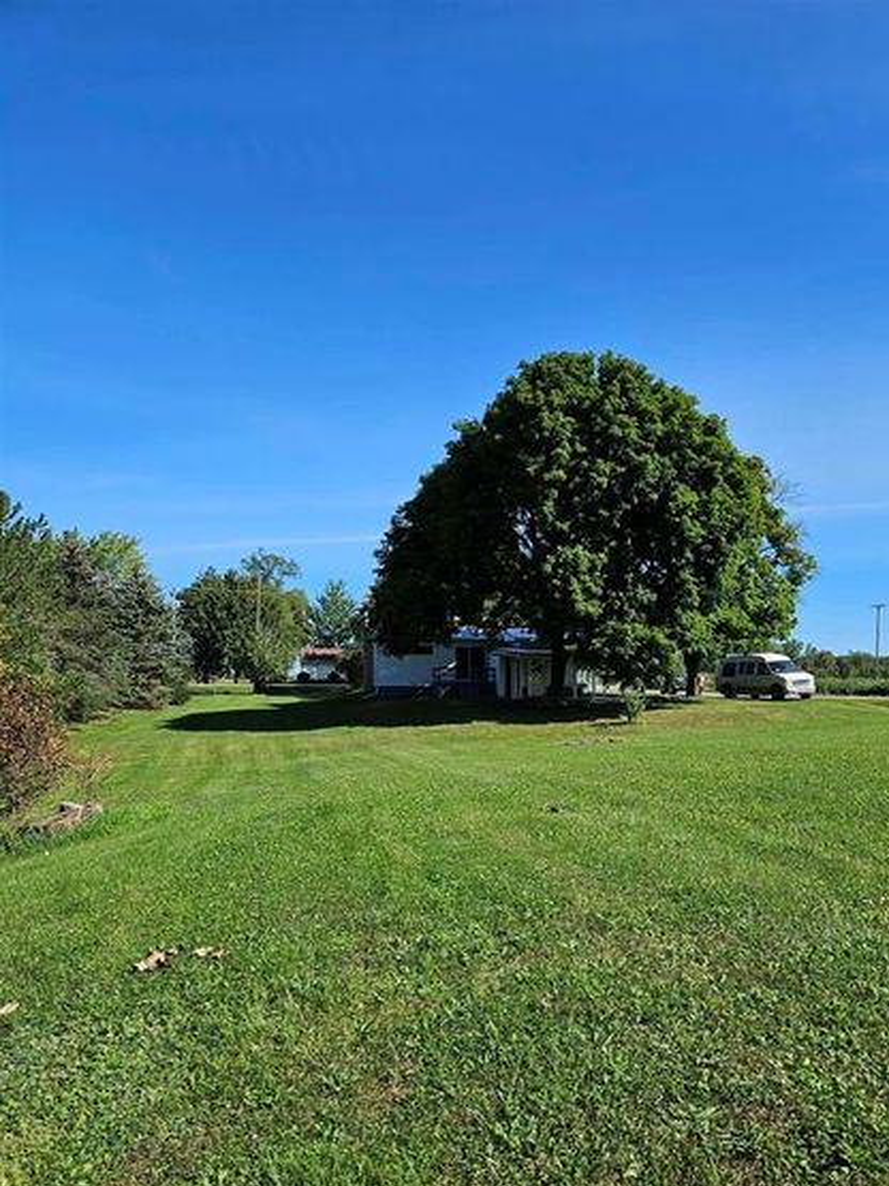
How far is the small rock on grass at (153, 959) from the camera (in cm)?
503.5
